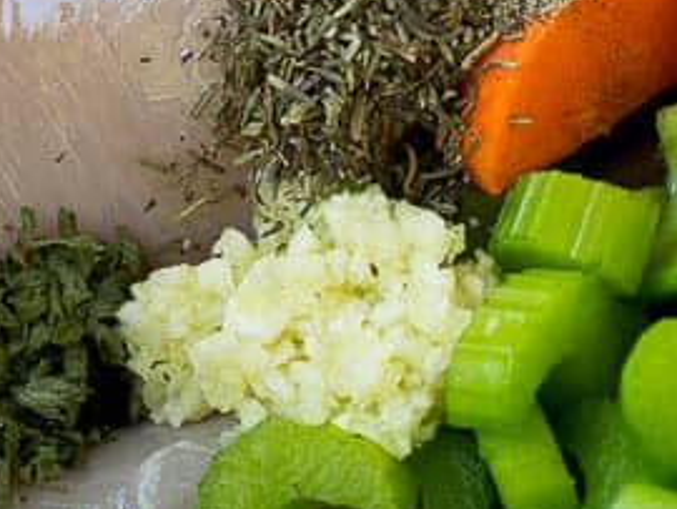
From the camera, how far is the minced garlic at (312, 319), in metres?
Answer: 0.486 m, roughly.
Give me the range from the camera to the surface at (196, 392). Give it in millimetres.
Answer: It's 498 mm away.
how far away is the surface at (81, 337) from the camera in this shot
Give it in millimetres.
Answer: It's about 508 mm away.
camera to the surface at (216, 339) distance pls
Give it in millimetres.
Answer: The surface at (216, 339) sits about 491 mm away.
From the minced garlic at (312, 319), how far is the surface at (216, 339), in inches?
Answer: Estimated: 0.5 in.
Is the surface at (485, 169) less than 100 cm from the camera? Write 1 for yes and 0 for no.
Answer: 1
